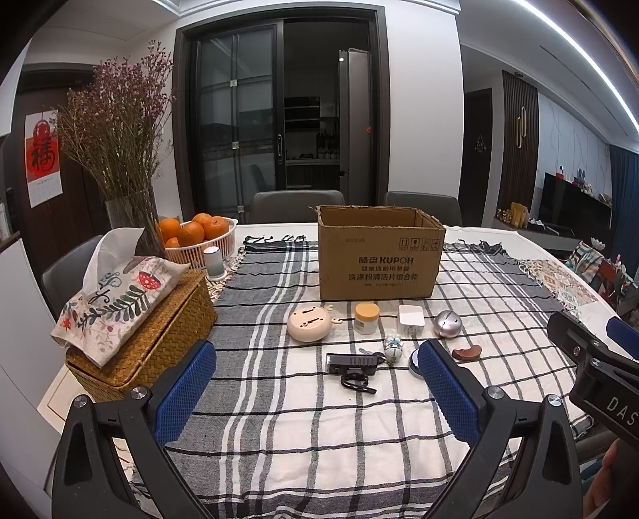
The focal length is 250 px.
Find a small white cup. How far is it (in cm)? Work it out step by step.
Location: (214, 263)
Edges: (211, 246), (217, 278)
Size in pixels = sqrt((217 - 211)^2 + (278 - 246)^2) = 33 px
True size: about 7.5 cm
Distance from the camera = focal length * true size / size in pixels = 250 * 7.5 / 33 = 56.8 cm
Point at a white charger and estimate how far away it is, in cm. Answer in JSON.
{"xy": [410, 320], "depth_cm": 37.9}
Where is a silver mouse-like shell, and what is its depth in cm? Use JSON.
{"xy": [447, 324], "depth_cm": 35.8}
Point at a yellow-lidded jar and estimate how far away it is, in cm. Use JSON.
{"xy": [366, 317], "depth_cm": 37.1}
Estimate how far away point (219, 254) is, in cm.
53.4
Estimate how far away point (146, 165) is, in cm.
37.7
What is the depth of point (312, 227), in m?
0.85
